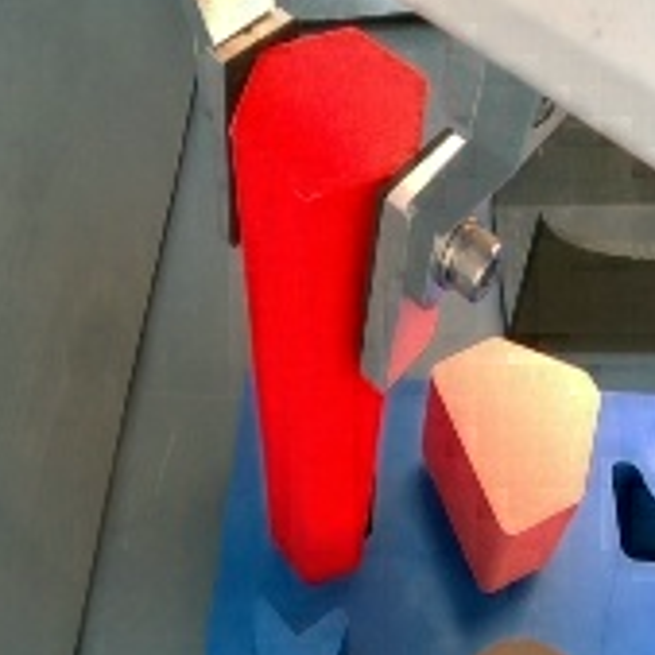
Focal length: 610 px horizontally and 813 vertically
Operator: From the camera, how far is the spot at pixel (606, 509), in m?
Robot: 0.243 m
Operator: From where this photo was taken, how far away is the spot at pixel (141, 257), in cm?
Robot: 36.3 cm
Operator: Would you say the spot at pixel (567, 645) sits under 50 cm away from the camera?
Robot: Yes
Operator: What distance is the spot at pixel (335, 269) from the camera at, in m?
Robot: 0.129 m
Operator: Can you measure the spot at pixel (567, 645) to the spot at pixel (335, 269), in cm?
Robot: 15.6 cm
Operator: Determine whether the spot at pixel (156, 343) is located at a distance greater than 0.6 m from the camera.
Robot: No
